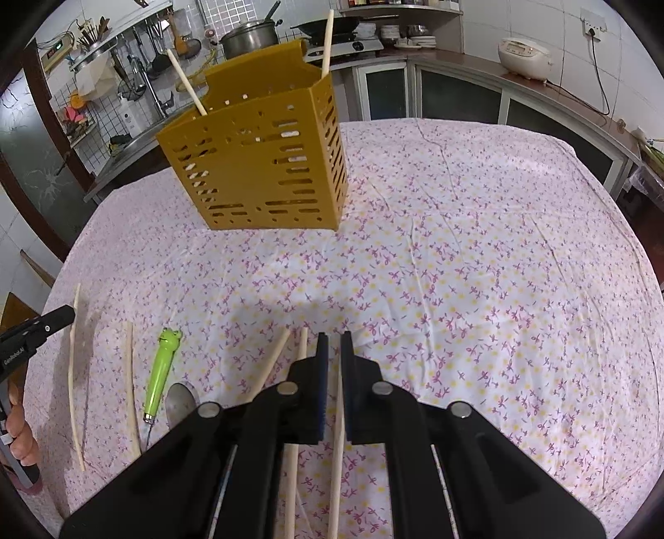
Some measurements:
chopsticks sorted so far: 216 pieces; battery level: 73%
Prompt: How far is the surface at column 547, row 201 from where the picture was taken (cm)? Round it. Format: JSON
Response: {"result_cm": 21}

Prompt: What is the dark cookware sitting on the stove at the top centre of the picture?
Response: a frying pan

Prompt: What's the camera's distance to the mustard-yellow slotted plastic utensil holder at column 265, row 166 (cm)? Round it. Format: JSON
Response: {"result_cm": 19}

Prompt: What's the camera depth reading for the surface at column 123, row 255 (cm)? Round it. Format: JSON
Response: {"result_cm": 28}

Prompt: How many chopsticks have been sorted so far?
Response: 216 pieces

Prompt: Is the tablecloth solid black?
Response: no

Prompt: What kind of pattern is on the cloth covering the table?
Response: small floral print

